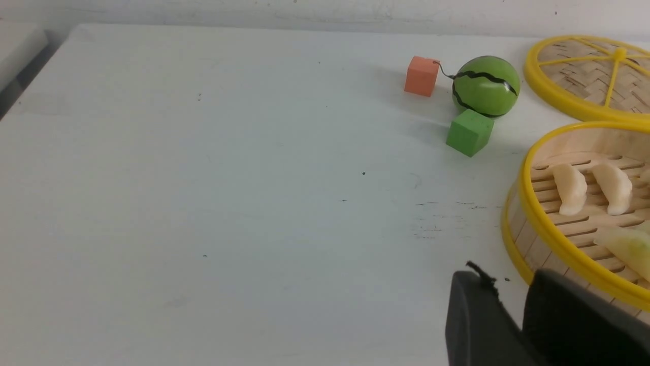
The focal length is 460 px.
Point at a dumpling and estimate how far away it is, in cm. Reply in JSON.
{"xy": [570, 178], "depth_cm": 42.4}
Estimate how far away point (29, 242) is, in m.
0.413
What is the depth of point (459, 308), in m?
0.105
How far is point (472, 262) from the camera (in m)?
0.415
